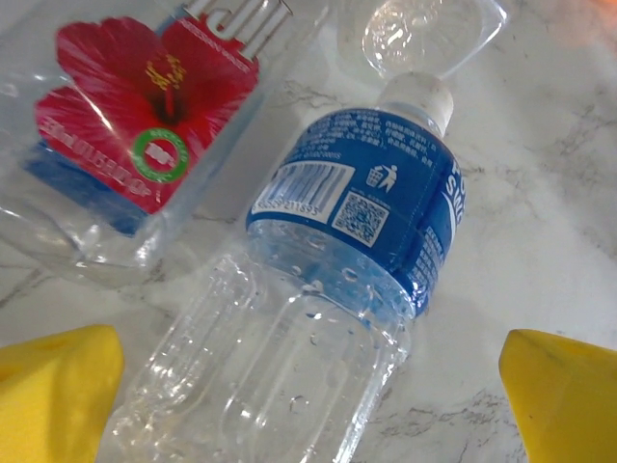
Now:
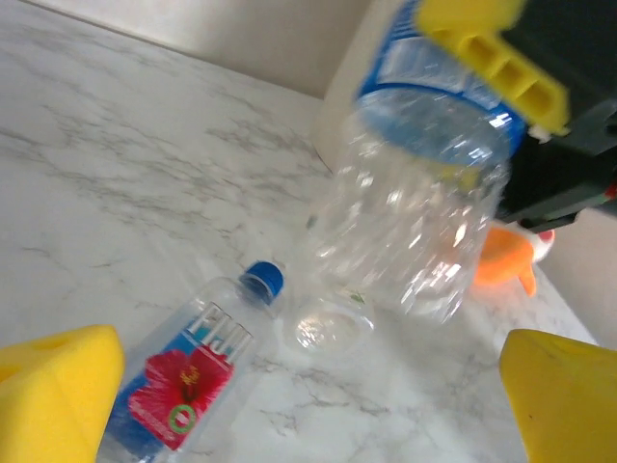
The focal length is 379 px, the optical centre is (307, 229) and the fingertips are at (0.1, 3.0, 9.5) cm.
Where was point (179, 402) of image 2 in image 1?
[150, 124]
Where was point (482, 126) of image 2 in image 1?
out of view
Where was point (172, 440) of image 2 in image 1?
[145, 195]
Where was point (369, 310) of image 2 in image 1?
out of view
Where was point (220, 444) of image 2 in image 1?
[244, 208]
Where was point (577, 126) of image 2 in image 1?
out of view
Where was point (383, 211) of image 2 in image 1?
out of view
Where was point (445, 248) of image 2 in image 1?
out of view
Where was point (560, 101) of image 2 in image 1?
out of view
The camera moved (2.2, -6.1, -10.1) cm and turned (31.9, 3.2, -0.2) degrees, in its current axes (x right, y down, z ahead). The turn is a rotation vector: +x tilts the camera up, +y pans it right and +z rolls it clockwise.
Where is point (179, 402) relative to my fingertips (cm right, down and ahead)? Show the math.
Match in image 1: (150, 124)
Lens distortion: small
Without the rotation = (150, 124) rotated by (-31.9, -3.2, 0.2) degrees = (123, 340)
Disparity in y = 340 - 402 = -62 px
Pixels from centre = 340 - 229 = 111 px
Depth = (focal length × move down - pixels from centre × move ahead) / disparity = (379 × (-6.1) - 111 × (-10.1)) / (-62) = (-2311.9 - (-1121.1)) / (-62) = -1190.8 / (-62) = 19.2 cm
Right of the camera = (x - centre x) × depth / focal length = (179 - 307) × 19.2 / 379 = -6.5 cm
Down from the camera = (y - centre y) × depth / focal length = (402 - 229) × 19.2 / 379 = 8.8 cm
From the fingertips = (right, down, depth) - fingertips = (-6.5, 8.8, 19.2) - (0.1, 3.0, 9.5) = (-6.6, 5.8, 9.7) cm
Between the fingers? no
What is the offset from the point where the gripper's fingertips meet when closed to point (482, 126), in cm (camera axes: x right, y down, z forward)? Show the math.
Match in image 1: out of view, so can't triangulate
Depth ≈ 13.2 cm
Right of the camera = (x - centre x) × depth / focal length = (482 - 307) × 13.2 / 379 = 6.1 cm
Down from the camera = (y - centre y) × depth / focal length = (126 - 229) × 13.2 / 379 = -3.6 cm
From the fingertips = (right, down, depth) - fingertips = (6.1, -3.6, 13.2) - (0.1, 3.0, 9.5) = (6.0, -6.6, 3.7) cm
Between the fingers? no
